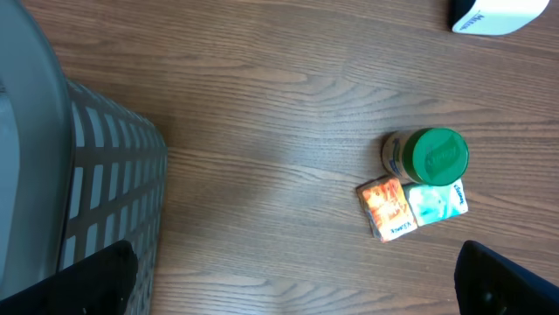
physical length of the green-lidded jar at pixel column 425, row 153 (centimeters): 10
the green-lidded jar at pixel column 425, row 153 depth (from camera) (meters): 0.31
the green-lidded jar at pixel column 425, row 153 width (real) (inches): 2
